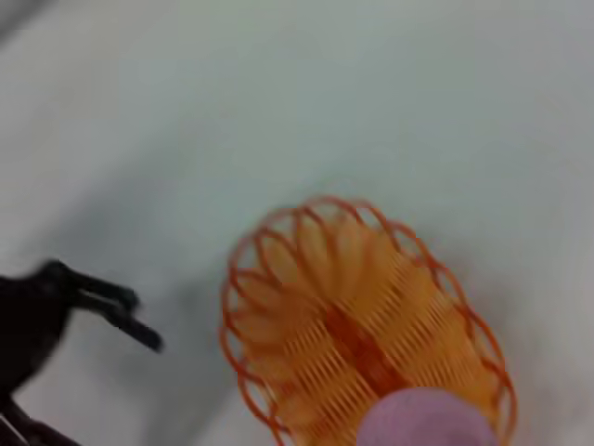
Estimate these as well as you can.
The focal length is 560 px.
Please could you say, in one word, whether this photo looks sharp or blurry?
Blurry
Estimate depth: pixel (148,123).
18.8 inches
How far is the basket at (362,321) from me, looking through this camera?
12.7 inches
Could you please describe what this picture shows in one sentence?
An orange and yellow woven basket with a looped rim sits on a pale surface, with a rounded pink object at the bottom edge and a dark, pronged object at the left.
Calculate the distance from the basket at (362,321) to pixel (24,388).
9.8 inches
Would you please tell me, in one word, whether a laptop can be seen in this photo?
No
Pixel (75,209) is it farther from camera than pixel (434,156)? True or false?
true
